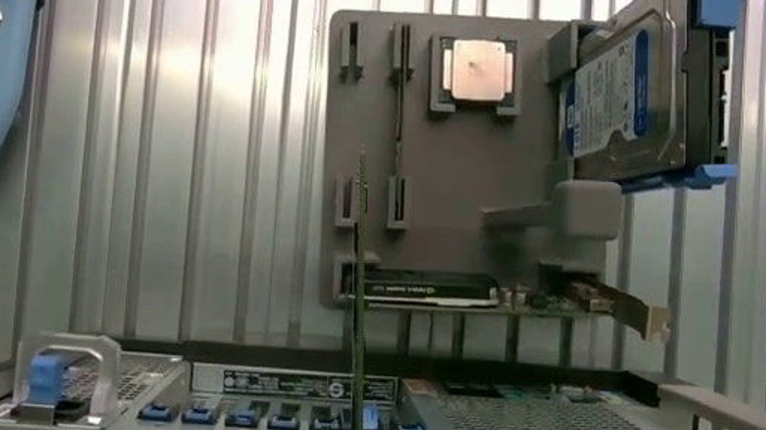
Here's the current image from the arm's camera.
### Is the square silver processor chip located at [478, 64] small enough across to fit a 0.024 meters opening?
Nope.

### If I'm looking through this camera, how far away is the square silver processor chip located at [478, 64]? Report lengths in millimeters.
It's about 415 millimeters away.

